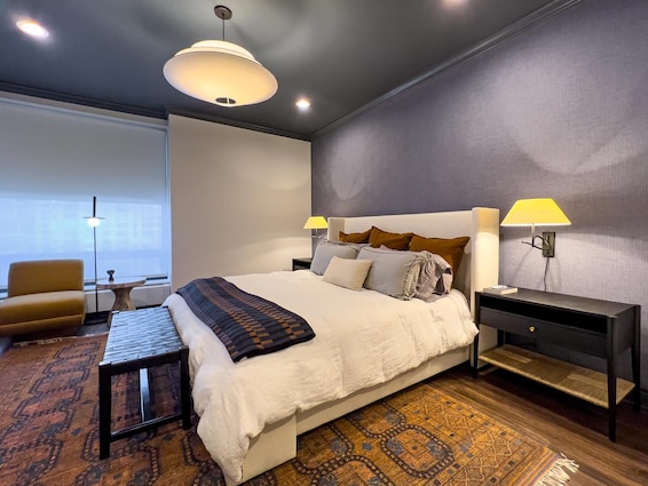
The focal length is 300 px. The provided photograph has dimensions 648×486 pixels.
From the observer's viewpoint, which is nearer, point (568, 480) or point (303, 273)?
point (568, 480)

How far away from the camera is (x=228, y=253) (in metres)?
4.39

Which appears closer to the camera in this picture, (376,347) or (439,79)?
(376,347)

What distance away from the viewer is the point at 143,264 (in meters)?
4.40

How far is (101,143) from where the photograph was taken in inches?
161

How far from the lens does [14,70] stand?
10.4 feet

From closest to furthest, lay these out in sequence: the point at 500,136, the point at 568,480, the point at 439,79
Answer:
the point at 568,480 → the point at 500,136 → the point at 439,79

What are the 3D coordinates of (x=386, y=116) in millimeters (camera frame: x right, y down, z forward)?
(771, -1553, 3549)

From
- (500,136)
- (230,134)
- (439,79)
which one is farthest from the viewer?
(230,134)

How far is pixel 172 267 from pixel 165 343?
2.48 m

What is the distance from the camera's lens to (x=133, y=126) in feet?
13.9

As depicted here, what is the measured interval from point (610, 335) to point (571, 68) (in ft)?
5.93

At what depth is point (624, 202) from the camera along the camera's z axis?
5.83ft

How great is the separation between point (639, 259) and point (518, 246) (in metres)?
0.72

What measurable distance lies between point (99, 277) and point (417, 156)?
436cm

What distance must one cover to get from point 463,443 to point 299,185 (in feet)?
13.6

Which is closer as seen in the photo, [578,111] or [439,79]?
[578,111]

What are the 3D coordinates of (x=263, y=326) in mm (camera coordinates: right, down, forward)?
(-301, 424, 1544)

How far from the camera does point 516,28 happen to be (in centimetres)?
221

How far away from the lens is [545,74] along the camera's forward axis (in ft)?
6.91

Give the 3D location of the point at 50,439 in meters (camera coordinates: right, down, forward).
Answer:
(-1.47, 1.06, 1.72)

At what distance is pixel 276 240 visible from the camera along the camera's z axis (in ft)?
15.8

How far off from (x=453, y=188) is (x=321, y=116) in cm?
228
